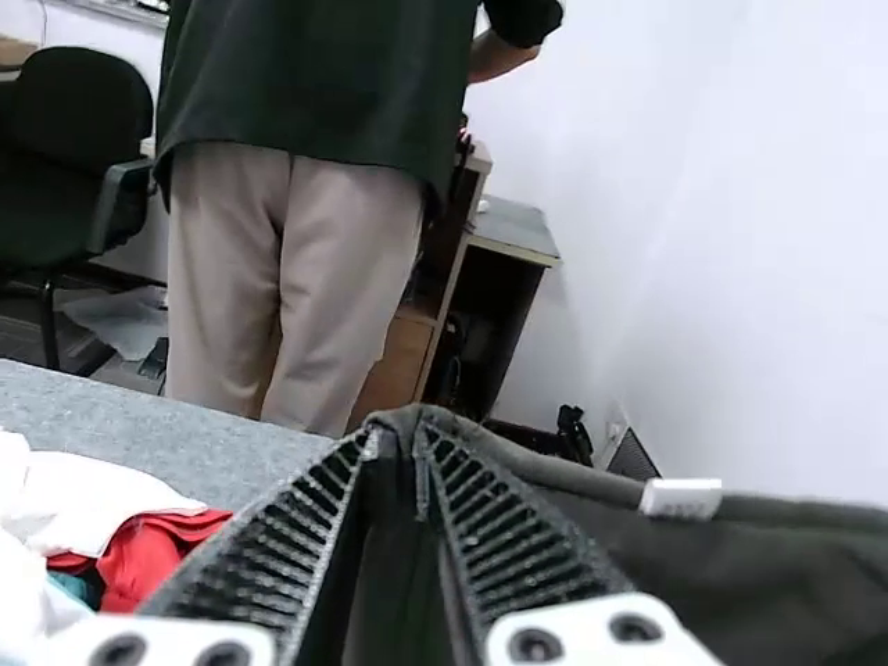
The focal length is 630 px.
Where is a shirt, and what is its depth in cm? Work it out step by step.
Location: (353, 82)
Opposite edges: (159, 98), (461, 103)
Apparent size = sqrt((461 - 159)^2 + (103 - 98)^2) = 302 px
Real size: about 39.0 cm
Depth = focal length * real size / apparent size = 630 * 39.0 / 302 = 81.4 cm
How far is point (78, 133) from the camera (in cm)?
173.2
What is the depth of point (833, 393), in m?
0.93
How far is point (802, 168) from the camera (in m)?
1.05
